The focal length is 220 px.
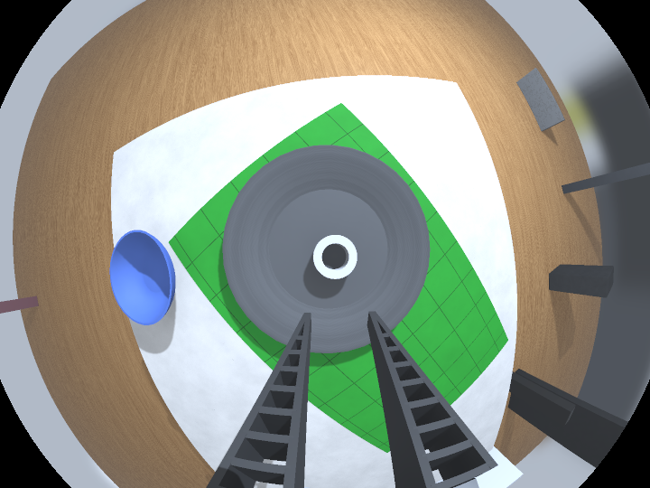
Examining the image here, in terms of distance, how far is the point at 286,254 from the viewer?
0.270m

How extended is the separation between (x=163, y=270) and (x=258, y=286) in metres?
0.150

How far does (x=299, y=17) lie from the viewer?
1105mm

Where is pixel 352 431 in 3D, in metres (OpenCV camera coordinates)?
(0.047, 0.316, 0.273)

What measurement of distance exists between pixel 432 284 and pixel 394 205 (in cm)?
12.8

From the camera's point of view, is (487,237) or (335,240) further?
(487,237)

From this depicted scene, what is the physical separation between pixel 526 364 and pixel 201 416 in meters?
2.440

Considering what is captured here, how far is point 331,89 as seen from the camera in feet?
0.939

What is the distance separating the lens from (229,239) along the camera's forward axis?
0.819 feet

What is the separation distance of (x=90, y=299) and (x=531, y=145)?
12.941 feet

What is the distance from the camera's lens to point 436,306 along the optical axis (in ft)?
0.948

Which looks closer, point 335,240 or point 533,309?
point 335,240

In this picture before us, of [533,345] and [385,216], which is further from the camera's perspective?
[533,345]

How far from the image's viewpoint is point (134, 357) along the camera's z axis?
942mm

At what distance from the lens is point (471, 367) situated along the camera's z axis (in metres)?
0.294

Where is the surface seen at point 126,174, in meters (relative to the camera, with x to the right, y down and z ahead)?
(-0.341, -0.119, 0.254)

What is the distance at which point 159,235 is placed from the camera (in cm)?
25.9
